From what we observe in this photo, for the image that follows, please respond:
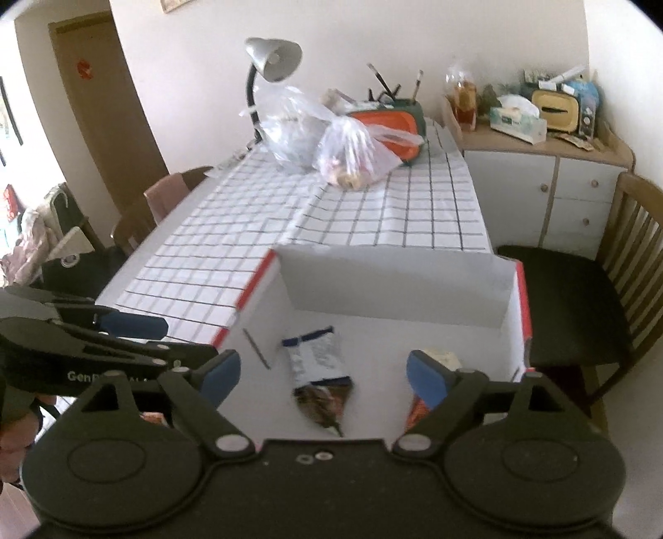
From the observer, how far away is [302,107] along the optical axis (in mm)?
569

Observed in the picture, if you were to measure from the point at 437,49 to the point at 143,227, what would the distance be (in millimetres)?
1147

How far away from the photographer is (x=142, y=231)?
0.910m

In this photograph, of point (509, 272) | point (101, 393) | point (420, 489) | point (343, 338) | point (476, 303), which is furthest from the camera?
point (343, 338)

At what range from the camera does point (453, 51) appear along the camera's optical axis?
0.735 metres

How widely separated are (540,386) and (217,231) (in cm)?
65.4

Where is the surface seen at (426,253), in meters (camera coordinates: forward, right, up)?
(0.296, 0.100, 0.028)

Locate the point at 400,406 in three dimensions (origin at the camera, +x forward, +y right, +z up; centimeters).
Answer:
(29.4, 7.7, -12.8)

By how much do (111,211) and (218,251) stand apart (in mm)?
1988

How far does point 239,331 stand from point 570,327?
77.8 centimetres

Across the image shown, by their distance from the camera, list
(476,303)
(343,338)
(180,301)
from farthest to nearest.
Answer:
(180,301) → (343,338) → (476,303)

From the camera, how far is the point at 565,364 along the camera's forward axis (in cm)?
55.4

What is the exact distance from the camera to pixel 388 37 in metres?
0.755

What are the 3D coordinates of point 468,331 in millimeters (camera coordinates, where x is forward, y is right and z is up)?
(335, 169, -59)

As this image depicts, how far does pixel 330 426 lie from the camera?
0.278 meters

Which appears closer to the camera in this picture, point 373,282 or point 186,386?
point 186,386

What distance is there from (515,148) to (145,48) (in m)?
1.432

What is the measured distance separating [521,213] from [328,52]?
807 mm

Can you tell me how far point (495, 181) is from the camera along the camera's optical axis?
2.354ft

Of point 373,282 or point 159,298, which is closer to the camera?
point 373,282

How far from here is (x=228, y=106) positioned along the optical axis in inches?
40.67

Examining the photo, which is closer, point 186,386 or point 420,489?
point 420,489

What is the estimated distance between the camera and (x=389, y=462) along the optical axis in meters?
0.051
